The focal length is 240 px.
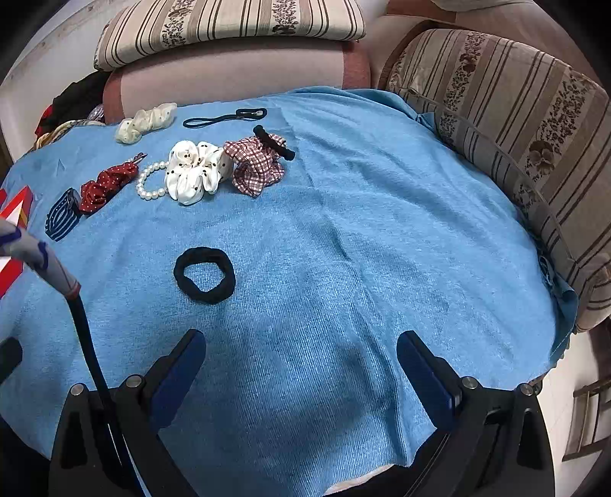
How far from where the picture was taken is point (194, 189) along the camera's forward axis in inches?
8.22

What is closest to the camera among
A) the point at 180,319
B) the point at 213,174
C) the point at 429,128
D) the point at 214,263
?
the point at 180,319

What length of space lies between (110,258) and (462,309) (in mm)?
327

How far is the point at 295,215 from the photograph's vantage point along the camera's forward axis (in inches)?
8.63

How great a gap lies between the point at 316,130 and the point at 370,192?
15.5 cm

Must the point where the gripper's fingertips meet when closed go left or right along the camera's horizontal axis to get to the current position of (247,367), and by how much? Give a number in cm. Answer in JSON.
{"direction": "left", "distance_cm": 3.6}

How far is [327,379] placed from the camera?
0.14 m

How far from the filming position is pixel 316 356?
0.14 m

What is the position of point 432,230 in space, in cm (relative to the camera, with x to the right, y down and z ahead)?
(13.6, -3.5, 21.6)

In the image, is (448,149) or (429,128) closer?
(448,149)

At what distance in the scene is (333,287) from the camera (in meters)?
0.17

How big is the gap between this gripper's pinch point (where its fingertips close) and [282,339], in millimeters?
29

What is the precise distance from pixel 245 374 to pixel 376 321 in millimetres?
97

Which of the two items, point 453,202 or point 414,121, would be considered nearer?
point 453,202

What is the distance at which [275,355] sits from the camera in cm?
14.4

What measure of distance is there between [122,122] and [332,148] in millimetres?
422

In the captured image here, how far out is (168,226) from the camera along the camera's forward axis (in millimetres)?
202

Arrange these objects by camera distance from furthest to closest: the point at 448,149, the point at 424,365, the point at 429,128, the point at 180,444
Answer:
the point at 429,128 > the point at 448,149 > the point at 180,444 > the point at 424,365

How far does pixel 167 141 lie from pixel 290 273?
0.32 meters

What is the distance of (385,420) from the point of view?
0.12 m

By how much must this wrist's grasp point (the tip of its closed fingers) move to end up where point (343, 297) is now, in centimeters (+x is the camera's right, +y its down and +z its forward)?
(2.9, -1.2, 3.8)

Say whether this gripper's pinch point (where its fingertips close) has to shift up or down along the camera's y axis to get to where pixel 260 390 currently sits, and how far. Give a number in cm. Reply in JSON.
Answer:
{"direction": "down", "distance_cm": 4.2}

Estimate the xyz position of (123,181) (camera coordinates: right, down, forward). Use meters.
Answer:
(-0.222, -0.104, 0.219)

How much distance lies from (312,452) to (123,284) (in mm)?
193

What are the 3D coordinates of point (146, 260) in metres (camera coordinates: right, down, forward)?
(-0.137, -0.003, 0.175)

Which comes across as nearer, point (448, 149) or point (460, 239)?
point (460, 239)

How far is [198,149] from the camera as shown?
0.23 metres
